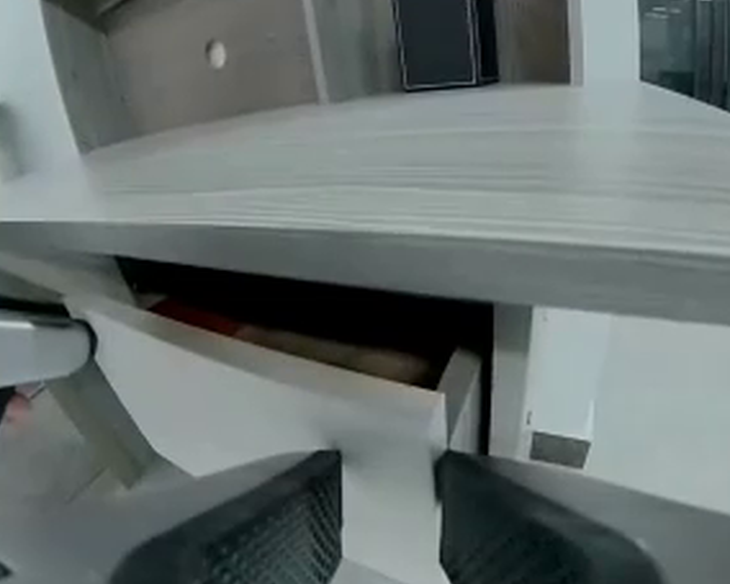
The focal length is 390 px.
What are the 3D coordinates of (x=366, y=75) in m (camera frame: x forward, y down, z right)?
(0.437, -0.267, 0.000)

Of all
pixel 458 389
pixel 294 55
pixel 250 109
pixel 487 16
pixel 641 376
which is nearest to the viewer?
pixel 458 389

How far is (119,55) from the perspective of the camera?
2.105 feet

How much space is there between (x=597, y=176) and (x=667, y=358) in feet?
3.56

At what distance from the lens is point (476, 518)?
0.284 ft

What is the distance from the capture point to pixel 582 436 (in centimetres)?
64.7

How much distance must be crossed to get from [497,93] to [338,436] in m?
0.28

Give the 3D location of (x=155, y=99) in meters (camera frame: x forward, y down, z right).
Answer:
(0.662, -0.373, -0.417)

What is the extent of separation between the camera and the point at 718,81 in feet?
6.04

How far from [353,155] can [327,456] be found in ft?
0.31

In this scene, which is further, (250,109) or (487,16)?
(250,109)

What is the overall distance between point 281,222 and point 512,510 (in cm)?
7.6

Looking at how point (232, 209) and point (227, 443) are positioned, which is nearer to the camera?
point (232, 209)

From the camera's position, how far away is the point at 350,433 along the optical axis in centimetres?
10.9

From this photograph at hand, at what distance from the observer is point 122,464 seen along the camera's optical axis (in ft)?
2.60

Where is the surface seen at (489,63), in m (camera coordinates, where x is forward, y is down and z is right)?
(0.358, -0.243, 0.131)

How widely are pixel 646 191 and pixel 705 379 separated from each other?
42.17 inches

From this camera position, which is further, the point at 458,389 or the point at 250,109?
the point at 250,109

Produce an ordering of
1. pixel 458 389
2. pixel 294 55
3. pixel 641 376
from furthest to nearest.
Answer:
pixel 641 376 > pixel 294 55 > pixel 458 389

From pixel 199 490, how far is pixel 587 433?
2.486 ft

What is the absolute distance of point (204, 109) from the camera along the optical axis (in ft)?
2.07

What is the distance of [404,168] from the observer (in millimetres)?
96

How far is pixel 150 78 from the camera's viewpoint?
64.1cm
